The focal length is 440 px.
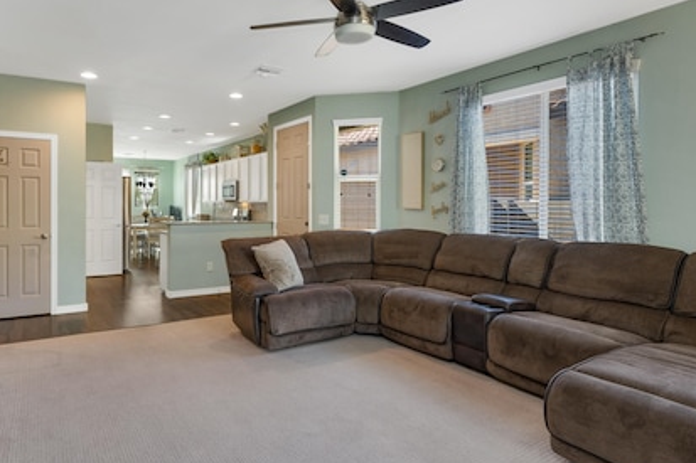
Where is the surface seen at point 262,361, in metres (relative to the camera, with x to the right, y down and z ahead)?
(-0.72, 1.05, 3.55)

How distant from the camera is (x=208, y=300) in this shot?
5.75m

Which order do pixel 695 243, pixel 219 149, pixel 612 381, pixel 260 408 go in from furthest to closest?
pixel 219 149
pixel 695 243
pixel 260 408
pixel 612 381

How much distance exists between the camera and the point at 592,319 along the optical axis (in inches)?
132

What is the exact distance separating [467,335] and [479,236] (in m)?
1.14

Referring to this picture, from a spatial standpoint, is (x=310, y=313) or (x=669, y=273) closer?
(x=669, y=273)

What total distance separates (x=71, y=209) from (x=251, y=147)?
3.94 m

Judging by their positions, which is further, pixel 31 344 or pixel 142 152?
pixel 142 152

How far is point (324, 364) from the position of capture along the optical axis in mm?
3526

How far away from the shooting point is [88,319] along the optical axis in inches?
182

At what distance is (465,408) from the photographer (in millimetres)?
2886

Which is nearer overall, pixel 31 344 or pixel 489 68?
pixel 31 344

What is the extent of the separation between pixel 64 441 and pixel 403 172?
4434 millimetres

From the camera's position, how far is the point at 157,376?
315cm

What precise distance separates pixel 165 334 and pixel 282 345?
4.20ft

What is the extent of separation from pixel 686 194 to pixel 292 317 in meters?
3.12

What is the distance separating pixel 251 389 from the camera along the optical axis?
3.01m

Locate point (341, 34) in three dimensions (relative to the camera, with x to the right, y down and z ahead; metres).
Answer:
(-0.06, -1.21, 2.71)

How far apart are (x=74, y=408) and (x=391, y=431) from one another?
1937mm

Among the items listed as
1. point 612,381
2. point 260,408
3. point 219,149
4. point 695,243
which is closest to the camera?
point 612,381

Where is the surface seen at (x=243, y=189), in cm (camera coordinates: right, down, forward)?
(-207, -82, 835)

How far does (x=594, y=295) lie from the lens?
11.1ft

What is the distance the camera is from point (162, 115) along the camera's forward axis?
668cm
